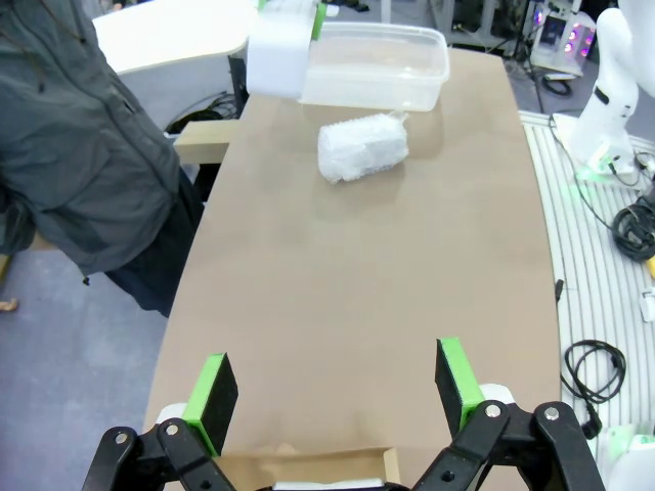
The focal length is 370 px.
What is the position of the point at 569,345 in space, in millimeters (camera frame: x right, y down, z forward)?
(460, 181, 599)

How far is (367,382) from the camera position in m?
0.480

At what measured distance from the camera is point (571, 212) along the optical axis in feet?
2.424

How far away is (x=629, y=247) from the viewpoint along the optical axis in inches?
25.66

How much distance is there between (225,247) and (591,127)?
2.845 feet

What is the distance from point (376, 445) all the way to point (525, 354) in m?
0.250

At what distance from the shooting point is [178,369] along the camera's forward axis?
19.69 inches

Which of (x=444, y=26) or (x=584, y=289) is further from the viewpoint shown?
(x=444, y=26)

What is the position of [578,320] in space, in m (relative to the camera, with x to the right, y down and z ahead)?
(0.494, 0.138, 0.618)

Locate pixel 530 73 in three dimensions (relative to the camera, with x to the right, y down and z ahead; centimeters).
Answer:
(141.9, -126.4, 216.4)

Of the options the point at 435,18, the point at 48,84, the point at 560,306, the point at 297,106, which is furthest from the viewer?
the point at 435,18

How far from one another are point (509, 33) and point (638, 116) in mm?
1172

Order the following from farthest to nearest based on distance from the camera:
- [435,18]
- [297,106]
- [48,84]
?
[435,18]
[297,106]
[48,84]

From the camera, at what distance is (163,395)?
483 mm

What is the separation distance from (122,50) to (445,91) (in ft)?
3.378

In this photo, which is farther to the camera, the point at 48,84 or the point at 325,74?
the point at 325,74

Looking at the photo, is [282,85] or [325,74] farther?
[325,74]

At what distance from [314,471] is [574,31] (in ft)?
10.351

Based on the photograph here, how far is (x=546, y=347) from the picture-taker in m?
0.478

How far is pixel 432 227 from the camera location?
1.923 feet

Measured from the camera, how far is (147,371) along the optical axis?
1424 mm

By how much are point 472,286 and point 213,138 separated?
1.473m

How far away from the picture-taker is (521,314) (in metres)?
0.506
